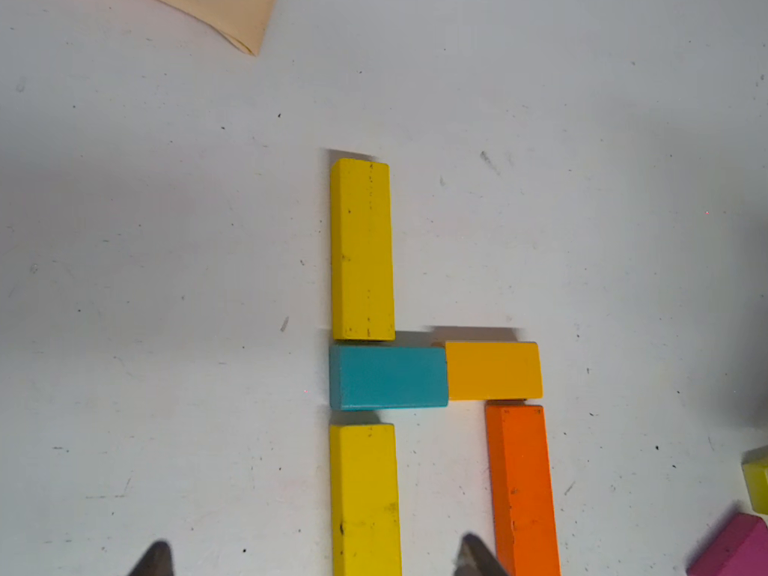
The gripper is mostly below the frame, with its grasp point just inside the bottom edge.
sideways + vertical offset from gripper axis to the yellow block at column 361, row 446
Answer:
24 mm right, then 88 mm down.
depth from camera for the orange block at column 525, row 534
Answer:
Approximately 258 mm.
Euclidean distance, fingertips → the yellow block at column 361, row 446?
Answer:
Approximately 148 mm.
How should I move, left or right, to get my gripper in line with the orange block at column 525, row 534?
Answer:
Right.
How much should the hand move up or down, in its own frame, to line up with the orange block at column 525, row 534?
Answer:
139 mm down.
